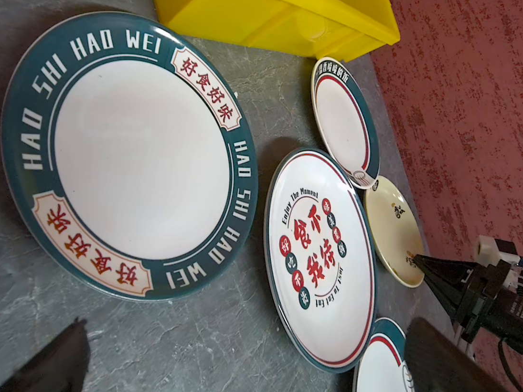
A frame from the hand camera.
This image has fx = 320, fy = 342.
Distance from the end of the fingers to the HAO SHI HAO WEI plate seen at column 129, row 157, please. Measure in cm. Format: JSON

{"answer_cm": 15.0}

